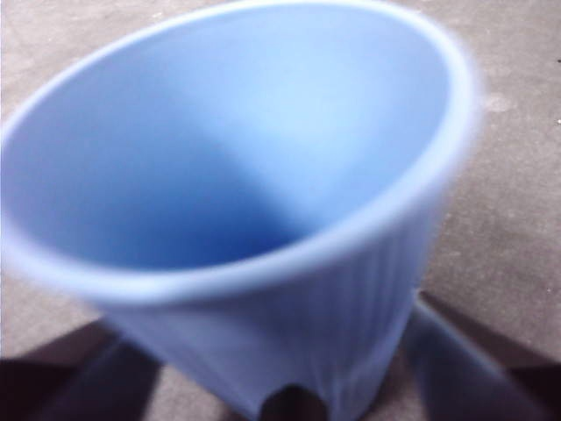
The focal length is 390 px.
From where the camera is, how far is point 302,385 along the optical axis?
8.7 centimetres

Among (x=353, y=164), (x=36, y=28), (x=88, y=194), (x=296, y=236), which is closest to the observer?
(x=88, y=194)

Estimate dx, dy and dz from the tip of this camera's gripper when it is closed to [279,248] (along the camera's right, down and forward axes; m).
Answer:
(-0.003, -0.011, 0.015)

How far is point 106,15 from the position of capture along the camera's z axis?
0.494 m

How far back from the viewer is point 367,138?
3.87 inches

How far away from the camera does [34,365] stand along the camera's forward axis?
7.1 cm

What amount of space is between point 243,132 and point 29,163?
58mm

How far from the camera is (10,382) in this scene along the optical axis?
70mm

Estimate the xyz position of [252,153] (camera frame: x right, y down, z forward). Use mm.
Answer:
(-11, -17, 122)

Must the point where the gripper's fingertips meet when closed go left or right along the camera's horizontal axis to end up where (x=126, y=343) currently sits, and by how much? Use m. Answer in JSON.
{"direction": "left", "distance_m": 0.036}

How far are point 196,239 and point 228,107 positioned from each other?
1.67 inches

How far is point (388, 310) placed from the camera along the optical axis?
0.081 metres

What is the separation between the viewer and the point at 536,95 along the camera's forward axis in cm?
22.7

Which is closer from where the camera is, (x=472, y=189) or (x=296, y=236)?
(x=296, y=236)

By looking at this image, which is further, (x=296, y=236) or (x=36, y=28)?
(x=36, y=28)

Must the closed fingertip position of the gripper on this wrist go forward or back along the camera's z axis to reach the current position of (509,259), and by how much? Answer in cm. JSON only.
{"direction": "forward", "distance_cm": 2.5}

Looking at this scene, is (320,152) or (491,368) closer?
(491,368)

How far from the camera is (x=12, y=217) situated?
0.064 meters

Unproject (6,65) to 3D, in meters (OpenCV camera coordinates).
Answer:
(-0.312, -0.160, 0.437)

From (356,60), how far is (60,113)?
6.6cm

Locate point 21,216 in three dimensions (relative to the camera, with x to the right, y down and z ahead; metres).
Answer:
(-0.045, 0.001, 0.067)

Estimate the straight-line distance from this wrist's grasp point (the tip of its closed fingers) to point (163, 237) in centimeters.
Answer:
4.5

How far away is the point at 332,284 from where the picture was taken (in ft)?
0.193

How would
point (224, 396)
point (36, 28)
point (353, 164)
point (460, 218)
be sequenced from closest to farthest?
1. point (224, 396)
2. point (353, 164)
3. point (460, 218)
4. point (36, 28)

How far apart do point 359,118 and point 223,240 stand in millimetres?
63

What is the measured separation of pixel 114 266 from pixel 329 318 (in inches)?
1.99
